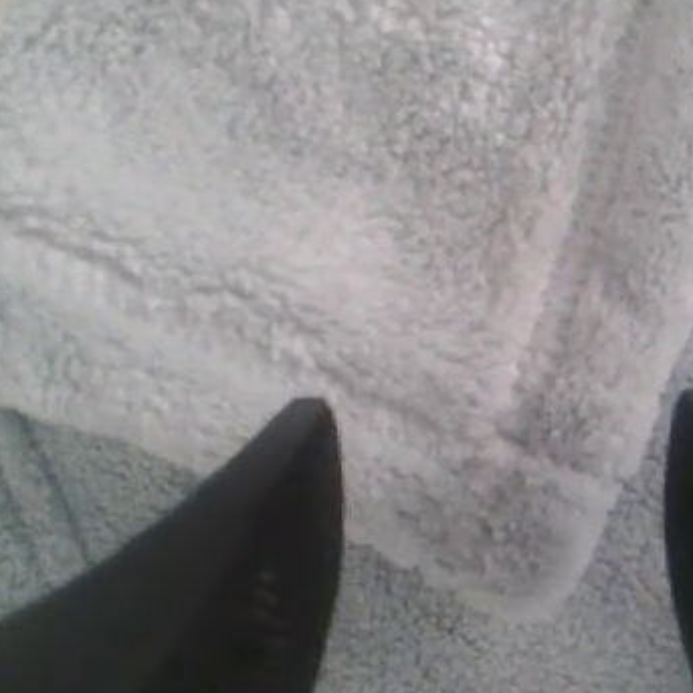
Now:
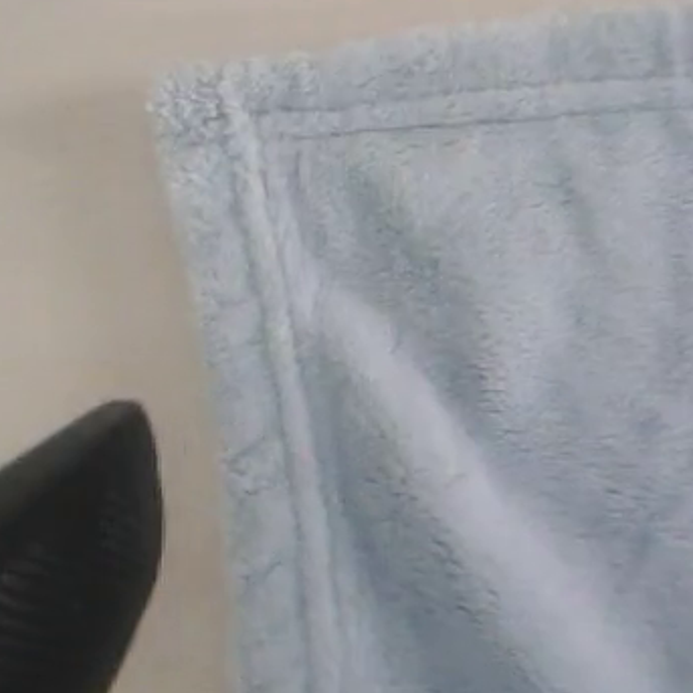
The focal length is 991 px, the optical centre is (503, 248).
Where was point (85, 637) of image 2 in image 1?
on the gripper
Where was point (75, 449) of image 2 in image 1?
on the gripper
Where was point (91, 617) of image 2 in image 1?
on the gripper
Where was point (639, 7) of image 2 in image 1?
out of view
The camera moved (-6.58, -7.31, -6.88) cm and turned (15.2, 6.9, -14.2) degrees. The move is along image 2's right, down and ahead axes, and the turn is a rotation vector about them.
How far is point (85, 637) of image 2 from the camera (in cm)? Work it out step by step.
Same point in image 1: it moves with the camera, so can't triangulate
Estimated depth: about 10.1 cm
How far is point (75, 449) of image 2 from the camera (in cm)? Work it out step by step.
Same point in image 1: it moves with the camera, so can't triangulate
Estimated depth: about 10.0 cm
